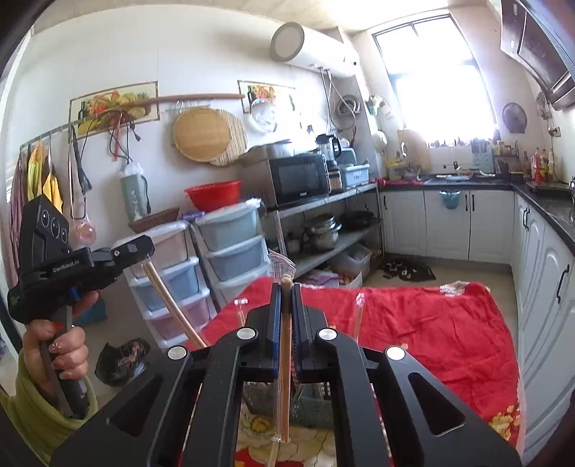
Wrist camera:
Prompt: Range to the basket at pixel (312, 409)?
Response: 23.0 centimetres

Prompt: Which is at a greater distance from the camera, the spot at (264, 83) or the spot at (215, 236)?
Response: The spot at (264, 83)

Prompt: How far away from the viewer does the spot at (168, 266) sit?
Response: 85.5 centimetres

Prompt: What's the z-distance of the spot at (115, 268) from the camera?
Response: 16.1 centimetres

